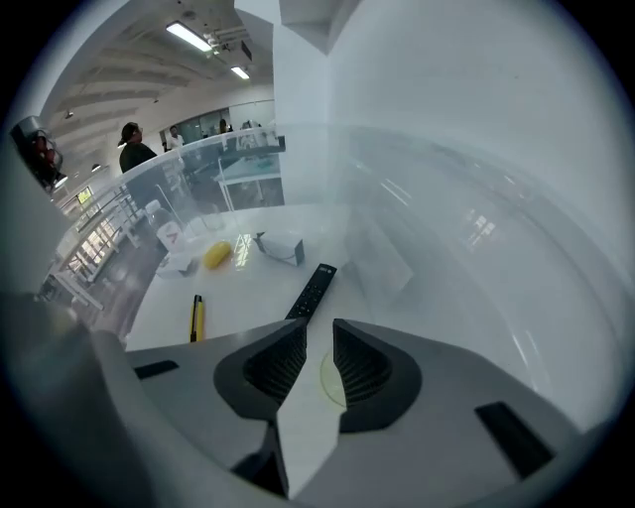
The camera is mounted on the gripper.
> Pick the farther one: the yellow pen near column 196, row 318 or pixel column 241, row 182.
pixel column 241, row 182
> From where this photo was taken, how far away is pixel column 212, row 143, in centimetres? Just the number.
26.6
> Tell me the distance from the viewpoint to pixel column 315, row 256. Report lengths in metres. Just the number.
0.373
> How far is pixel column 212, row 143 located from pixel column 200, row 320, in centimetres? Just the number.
39.8
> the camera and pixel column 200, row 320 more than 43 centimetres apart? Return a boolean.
false
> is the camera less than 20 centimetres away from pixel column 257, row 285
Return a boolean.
false
